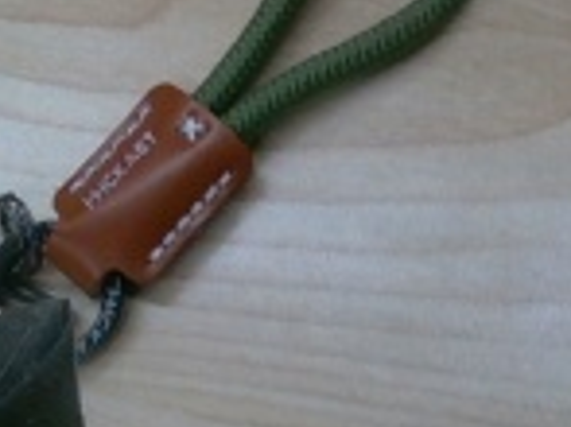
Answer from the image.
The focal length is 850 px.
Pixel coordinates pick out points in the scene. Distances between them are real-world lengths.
How long would a straight line from the point at x=106, y=250 to the point at x=332, y=56 be?

About 2.1 in.

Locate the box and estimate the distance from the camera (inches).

Not in view.

distance from camera to the orange leather tag at pixel x=145, y=188?

About 6.0 in.

